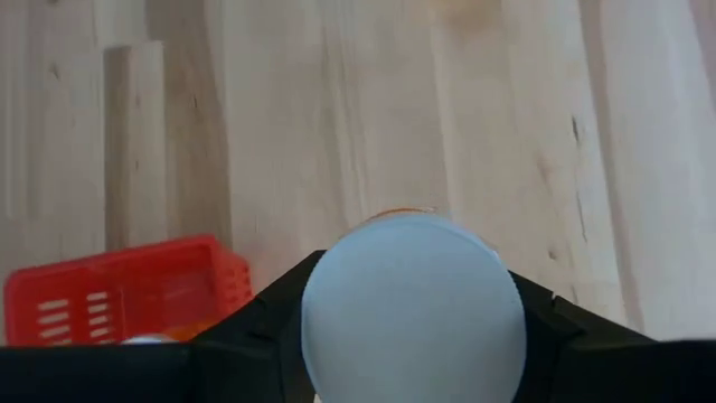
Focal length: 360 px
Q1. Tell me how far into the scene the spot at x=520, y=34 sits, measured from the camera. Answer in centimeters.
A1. 21.5 cm

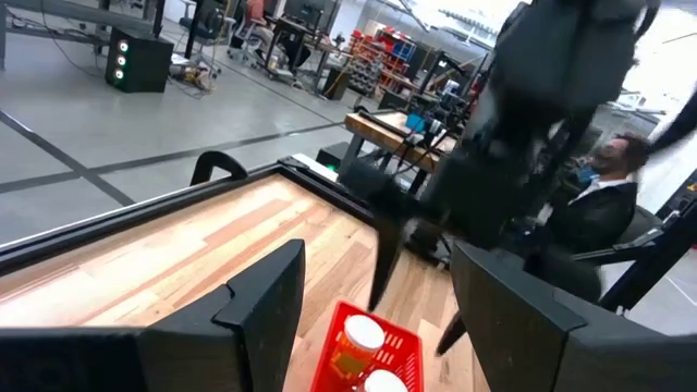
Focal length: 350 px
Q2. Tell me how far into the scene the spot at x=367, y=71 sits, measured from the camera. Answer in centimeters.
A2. 465.3 cm

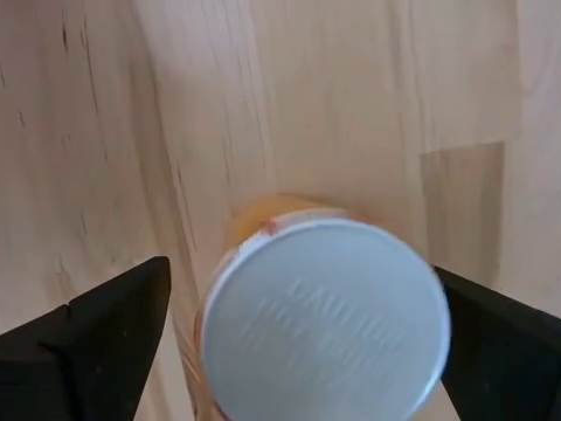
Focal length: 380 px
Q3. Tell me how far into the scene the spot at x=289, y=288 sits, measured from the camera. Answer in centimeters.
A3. 6.6 cm

